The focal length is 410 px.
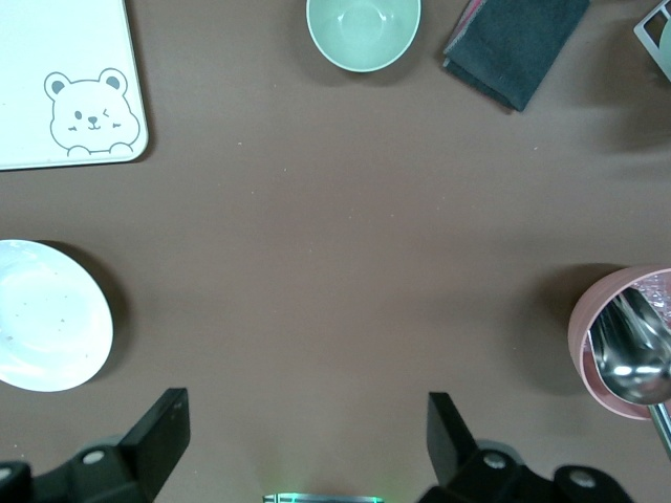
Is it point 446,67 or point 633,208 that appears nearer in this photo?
point 446,67

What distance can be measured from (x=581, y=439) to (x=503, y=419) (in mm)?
126

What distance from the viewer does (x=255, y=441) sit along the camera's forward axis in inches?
24.86

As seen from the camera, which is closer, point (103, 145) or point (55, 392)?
point (103, 145)

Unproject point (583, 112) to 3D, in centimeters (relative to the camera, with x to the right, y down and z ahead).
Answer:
(30.1, -17.3, 49.3)

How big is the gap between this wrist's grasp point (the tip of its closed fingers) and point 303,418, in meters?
0.496

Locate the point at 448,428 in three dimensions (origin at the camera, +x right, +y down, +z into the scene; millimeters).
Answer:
(33, 53, 121)

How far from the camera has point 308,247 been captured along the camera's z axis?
1.797ft

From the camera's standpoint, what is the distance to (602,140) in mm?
501

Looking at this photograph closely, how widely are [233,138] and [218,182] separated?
6.0 cm

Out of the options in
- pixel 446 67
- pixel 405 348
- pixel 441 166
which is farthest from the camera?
pixel 405 348

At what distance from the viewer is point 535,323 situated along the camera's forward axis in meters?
0.567

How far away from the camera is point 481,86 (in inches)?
18.88

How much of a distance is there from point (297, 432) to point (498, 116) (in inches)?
20.93

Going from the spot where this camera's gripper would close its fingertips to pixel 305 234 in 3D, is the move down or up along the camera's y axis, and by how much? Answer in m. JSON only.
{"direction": "up", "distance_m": 0.085}

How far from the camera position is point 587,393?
59.3 cm

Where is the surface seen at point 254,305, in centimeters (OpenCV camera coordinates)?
(-11.8, 7.4, 57.2)

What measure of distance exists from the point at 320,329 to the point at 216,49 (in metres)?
0.386

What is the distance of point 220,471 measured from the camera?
648mm

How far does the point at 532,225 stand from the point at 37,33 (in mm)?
661

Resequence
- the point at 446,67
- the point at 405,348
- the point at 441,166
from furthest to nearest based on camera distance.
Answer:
the point at 405,348 > the point at 441,166 > the point at 446,67

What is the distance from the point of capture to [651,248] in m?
0.535

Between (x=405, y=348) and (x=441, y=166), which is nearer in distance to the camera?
(x=441, y=166)

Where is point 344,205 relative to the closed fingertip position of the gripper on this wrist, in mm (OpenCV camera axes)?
(19, -121, 368)

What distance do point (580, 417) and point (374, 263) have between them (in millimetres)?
395

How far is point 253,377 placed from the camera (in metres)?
0.602

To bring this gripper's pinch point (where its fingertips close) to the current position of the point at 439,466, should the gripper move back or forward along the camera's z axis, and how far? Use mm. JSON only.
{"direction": "back", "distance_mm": 34}
